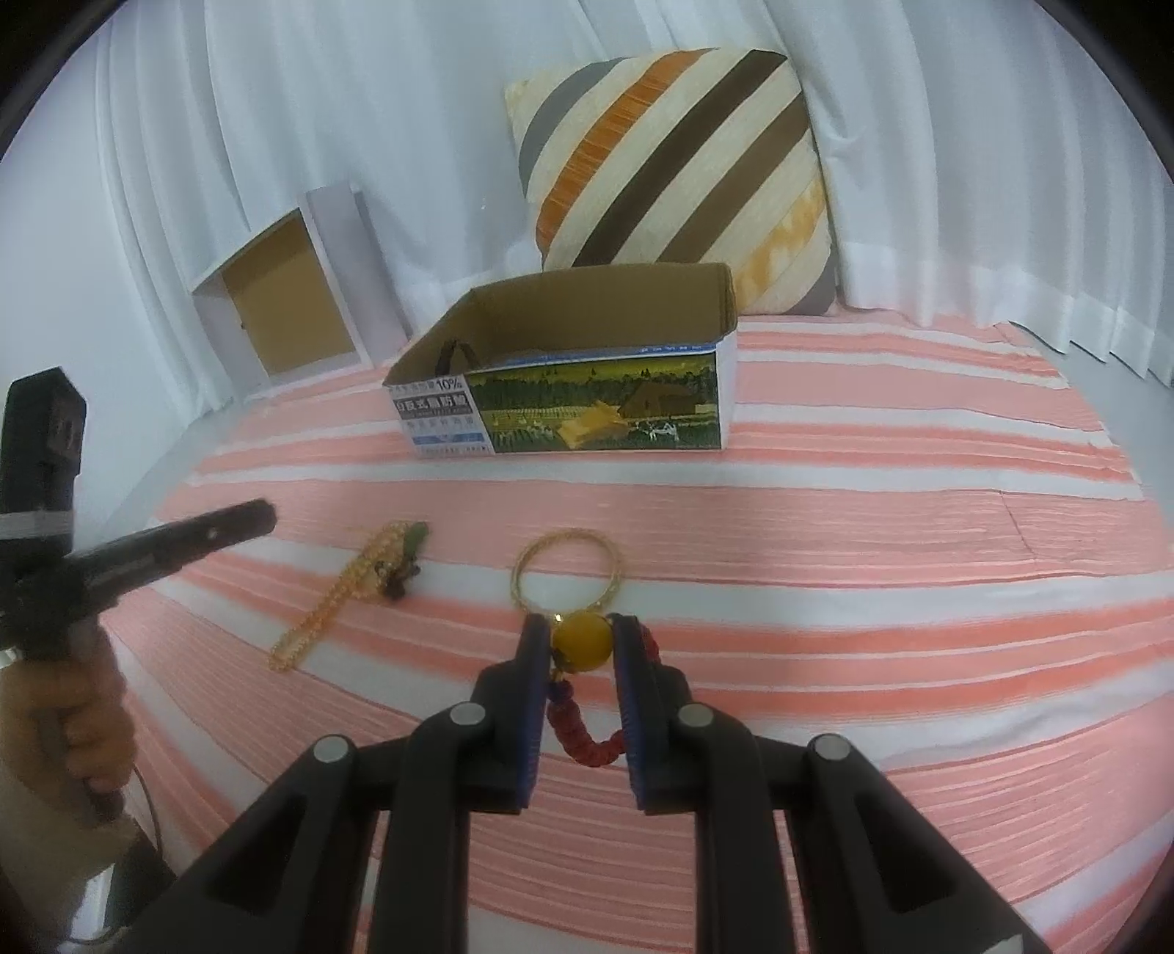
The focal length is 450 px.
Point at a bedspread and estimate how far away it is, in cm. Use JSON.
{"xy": [919, 558], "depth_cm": 20.9}
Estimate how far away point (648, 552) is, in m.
0.26
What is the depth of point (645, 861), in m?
0.14
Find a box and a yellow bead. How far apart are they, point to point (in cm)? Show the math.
Box: pixel (605, 356), depth: about 28.2 cm
Yellow bead: pixel (580, 641), depth: about 11.2 cm
Gap in the image plane: about 13.3 cm
Depth gap = 28.2 - 11.2 = 17.0 cm
Straight-line distance = sqrt(gap in the image plane^2 + depth gap^2) = sqrt(13.3^2 + 17.0^2) = 21.6 cm
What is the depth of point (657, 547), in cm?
26.4
